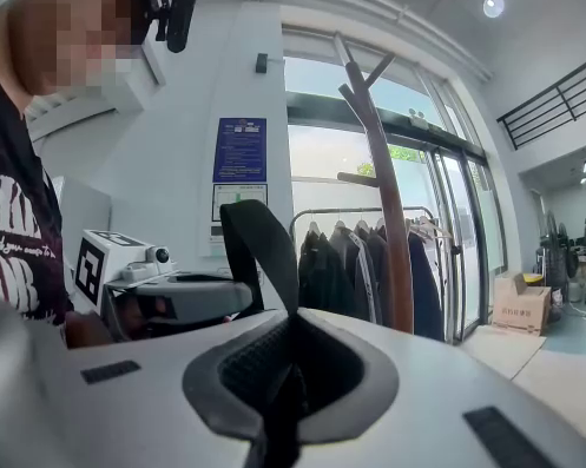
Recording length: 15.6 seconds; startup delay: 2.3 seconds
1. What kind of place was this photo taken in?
It is a bright indoor room with white walls and tall windows.
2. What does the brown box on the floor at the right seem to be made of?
Cardboard
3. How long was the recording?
15.6 seconds
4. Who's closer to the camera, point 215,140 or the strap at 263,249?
the strap at 263,249
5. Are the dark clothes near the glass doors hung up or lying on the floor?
Hung up
